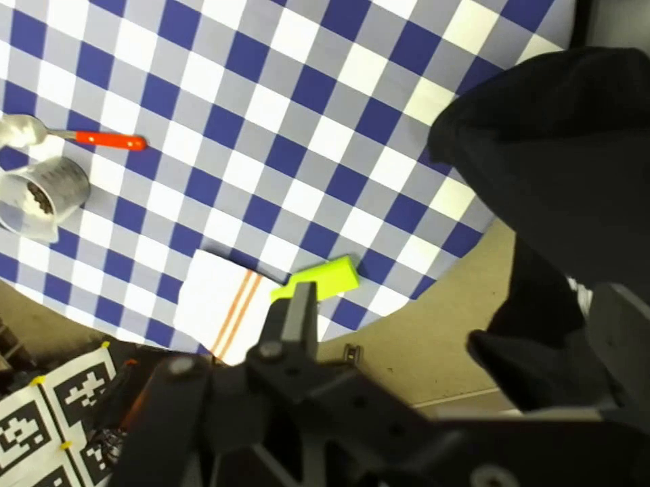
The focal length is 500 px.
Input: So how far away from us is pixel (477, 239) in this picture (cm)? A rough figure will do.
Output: 60 centimeters
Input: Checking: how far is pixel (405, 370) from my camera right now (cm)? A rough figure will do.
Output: 163 centimeters
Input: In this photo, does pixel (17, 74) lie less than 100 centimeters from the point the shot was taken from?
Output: yes
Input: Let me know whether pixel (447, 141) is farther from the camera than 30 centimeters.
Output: yes
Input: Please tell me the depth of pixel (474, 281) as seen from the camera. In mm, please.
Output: 1430 millimeters
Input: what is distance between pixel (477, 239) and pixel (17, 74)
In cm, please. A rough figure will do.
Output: 58 centimeters
